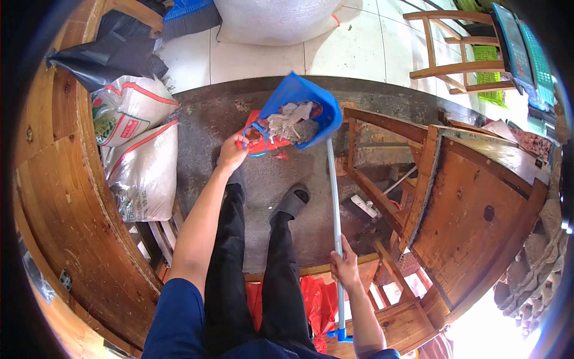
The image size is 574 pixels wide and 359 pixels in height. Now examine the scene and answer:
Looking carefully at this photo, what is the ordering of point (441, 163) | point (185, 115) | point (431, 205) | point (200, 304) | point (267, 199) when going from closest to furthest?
point (200, 304) → point (441, 163) → point (431, 205) → point (185, 115) → point (267, 199)

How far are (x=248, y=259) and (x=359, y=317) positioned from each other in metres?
0.913

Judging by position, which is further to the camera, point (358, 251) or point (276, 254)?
point (358, 251)

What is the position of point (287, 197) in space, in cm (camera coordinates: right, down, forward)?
(-3.3, 5.5, 92.8)

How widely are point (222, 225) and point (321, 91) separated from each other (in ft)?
1.963

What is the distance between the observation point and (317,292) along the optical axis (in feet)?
2.322

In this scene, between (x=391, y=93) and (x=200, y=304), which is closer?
(x=200, y=304)

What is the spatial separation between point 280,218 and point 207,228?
55.6 cm

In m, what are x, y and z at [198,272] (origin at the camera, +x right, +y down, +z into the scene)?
(-0.163, 0.147, 0.259)

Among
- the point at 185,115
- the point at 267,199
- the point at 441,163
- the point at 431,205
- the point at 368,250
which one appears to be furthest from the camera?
the point at 368,250

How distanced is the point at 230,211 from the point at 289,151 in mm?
386

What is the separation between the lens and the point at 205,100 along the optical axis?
68.9cm

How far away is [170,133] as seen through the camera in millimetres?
553

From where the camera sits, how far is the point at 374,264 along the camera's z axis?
3.309ft

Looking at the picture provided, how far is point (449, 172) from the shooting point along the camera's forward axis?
0.843 ft

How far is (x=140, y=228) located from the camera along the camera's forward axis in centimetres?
109.5

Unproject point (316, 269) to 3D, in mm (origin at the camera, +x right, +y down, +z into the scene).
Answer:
(127, 469, 963)

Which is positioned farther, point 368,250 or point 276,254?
point 368,250

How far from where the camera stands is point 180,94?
630 mm

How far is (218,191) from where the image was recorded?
385mm

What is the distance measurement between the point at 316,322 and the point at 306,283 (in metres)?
0.200

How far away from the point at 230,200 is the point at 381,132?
0.712m

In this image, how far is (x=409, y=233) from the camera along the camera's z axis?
0.380 metres
